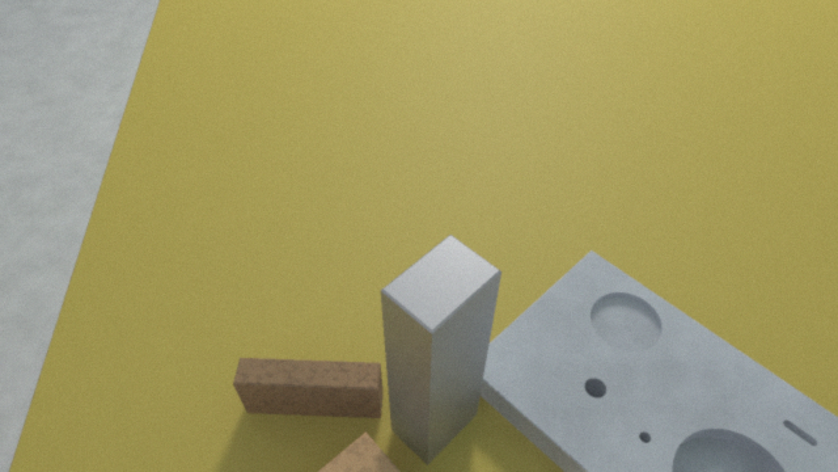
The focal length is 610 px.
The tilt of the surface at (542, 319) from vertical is 90 degrees.
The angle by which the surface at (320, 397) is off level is 90 degrees.
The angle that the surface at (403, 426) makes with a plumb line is 0 degrees.
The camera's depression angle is 50 degrees.
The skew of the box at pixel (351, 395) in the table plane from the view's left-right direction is 2 degrees.
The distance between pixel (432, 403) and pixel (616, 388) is 4 inches.
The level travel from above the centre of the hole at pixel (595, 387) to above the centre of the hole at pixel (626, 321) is 2 inches.
